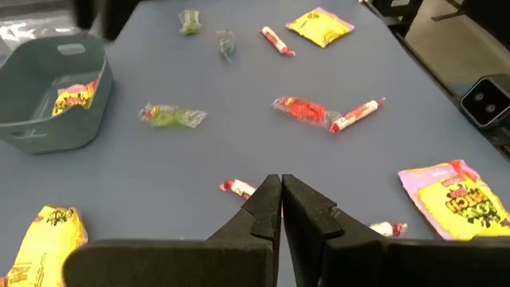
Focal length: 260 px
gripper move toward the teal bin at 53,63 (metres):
left 0.285, up 0.043 and forward 0.264
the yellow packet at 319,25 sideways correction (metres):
right 0.093
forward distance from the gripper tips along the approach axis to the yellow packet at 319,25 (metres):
0.372
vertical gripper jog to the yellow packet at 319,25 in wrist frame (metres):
up 0.099
